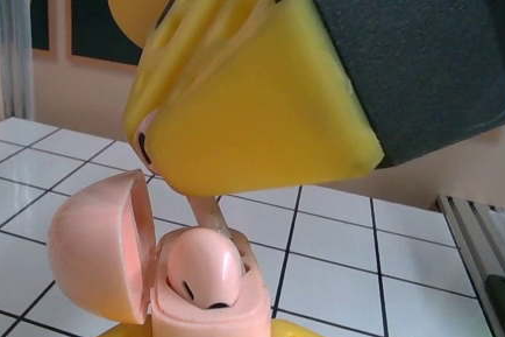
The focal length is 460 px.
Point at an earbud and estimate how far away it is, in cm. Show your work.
Location: (205, 264)
Edge pixels: (205, 229), (205, 308)
Span in pixels = 308 - 229 = 79 px
True span ~ 1.3 cm
Depth = focal length * true span / span in pixels = 460 * 1.3 / 79 = 7.6 cm
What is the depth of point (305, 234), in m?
0.549
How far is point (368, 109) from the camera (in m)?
0.074
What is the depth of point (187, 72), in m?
0.084
